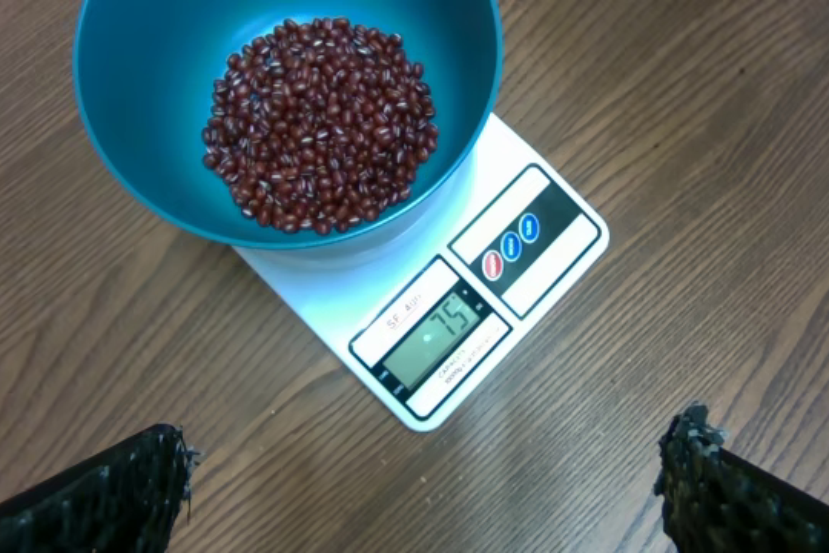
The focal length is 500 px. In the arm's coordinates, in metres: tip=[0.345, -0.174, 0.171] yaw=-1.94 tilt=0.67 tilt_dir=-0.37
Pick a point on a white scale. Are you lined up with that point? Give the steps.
White scale: at (422, 294)
Going straight down, the gripper lands at: (427, 410)
Offset right in the image ≈ -0.002 m
Offset up in the image ≈ 0.058 m
Image right, in the arm's axes = (cos(yaw), sin(yaw)) = (cos(-1.94), sin(-1.94)) = (-0.361, -0.933)
Image up, in the arm's axes = (-sin(yaw), cos(yaw)) = (0.933, -0.361)
Move = offset right × image right + offset up × image up = -0.002 × (-0.361, -0.933) + 0.058 × (0.933, -0.361) = (0.055, -0.019) m
Target = tip + move = (0.345, -0.174) + (0.055, -0.019) = (0.400, -0.193) m
Distance to move = √(0.055² + (-0.019)²) = 0.058 m
Lined up (within 0.02 m)? 0.058 ≥ 0.02, so no
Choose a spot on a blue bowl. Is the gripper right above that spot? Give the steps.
Blue bowl: at (154, 45)
Going straight down, the gripper lands at: (427, 410)
Offset right in the image ≈ -0.127 m
Offset up in the image ≈ 0.164 m
Image right, in the arm's axes = (cos(yaw), sin(yaw)) = (cos(-1.94), sin(-1.94)) = (-0.361, -0.933)
Image up, in the arm's axes = (-sin(yaw), cos(yaw)) = (0.933, -0.361)
Move = offset right × image right + offset up × image up = -0.127 × (-0.361, -0.933) + 0.164 × (0.933, -0.361) = (0.199, 0.059) m
Target = tip + move = (0.345, -0.174) + (0.199, 0.059) = (0.544, -0.115) m
Distance to move = √(0.199² + 0.059²) = 0.208 m
Lined up (within 0.02 m)? 0.208 ≥ 0.02, so no
